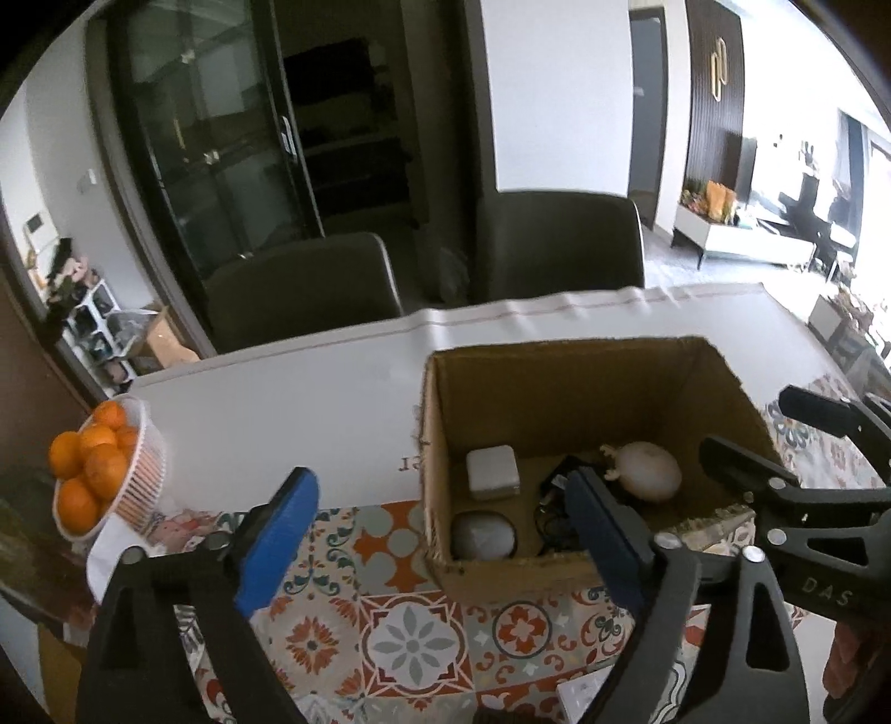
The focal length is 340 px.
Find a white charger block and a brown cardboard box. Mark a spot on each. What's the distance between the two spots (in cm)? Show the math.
White charger block: pixel (493, 476), depth ~ 28.9 cm
Brown cardboard box: pixel (549, 400), depth ~ 27.0 cm
Gap in the image plane ~ 8.0 cm
Depth gap = 28.9 - 27.0 = 1.9 cm
Straight-line distance = sqrt(gap in the image plane**2 + depth gap**2) = sqrt(8.0**2 + 1.9**2) = 8.2 cm
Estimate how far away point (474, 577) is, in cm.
15.1
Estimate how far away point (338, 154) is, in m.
2.446
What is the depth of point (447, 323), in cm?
50.8
